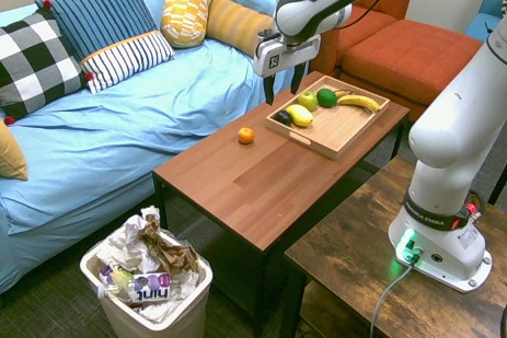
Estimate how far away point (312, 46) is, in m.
1.10
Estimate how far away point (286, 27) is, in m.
0.87
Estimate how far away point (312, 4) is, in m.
0.82
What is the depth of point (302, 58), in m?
1.09
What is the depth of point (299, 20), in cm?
84.7
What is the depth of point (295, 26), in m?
0.86
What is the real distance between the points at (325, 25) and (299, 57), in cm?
19.9
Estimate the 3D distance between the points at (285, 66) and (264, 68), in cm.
7.2
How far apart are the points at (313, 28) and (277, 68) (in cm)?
20.8
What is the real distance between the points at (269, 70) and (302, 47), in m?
0.11
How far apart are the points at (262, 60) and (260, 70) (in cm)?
2.6
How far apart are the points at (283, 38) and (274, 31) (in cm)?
2.9
